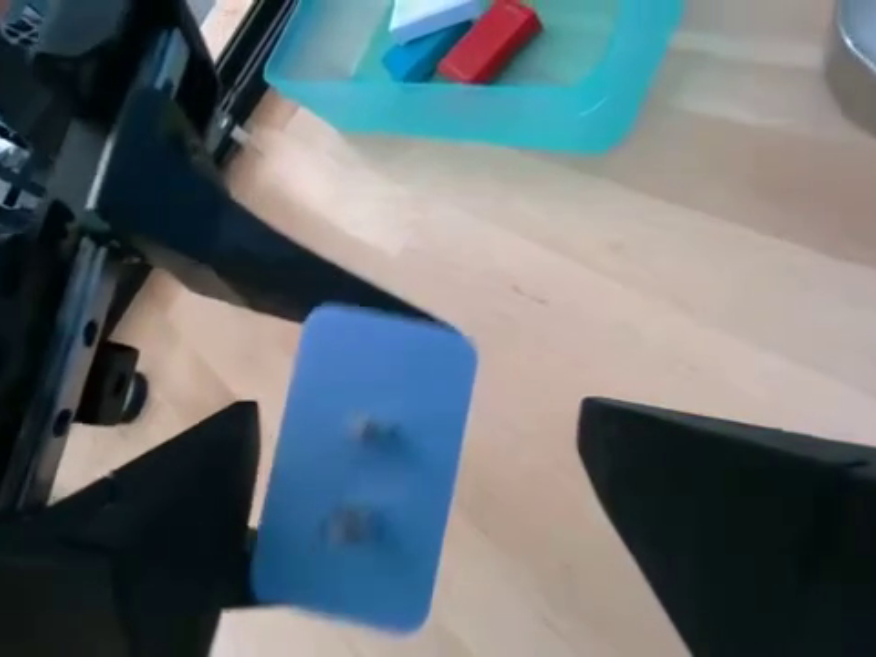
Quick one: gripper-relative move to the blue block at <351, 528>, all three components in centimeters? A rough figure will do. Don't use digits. one centimetre left, then one centimetre down, then two centimetres back
